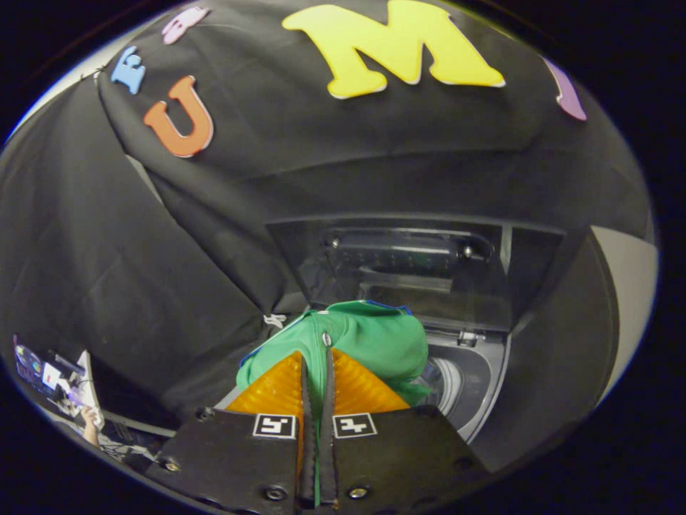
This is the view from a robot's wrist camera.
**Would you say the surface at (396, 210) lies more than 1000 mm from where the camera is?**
no

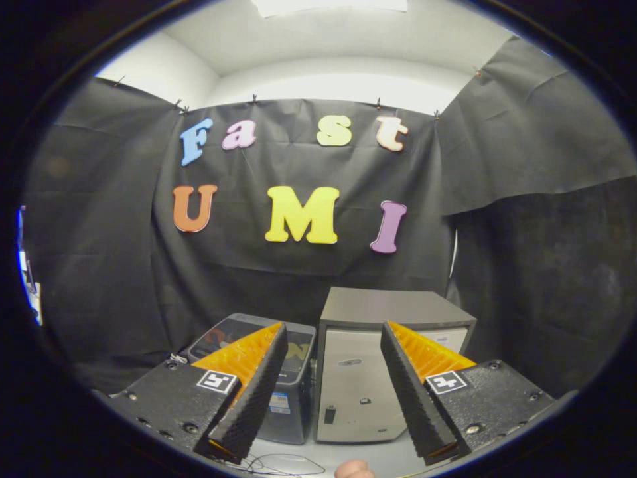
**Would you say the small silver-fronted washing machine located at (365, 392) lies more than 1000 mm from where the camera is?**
no

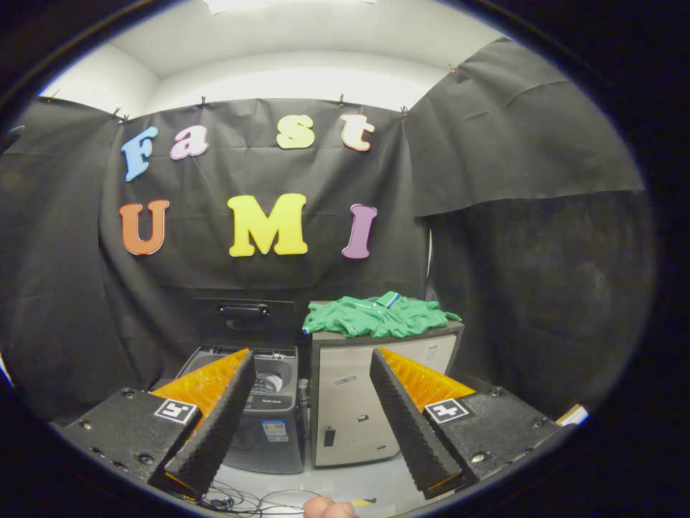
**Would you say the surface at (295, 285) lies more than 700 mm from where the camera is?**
yes

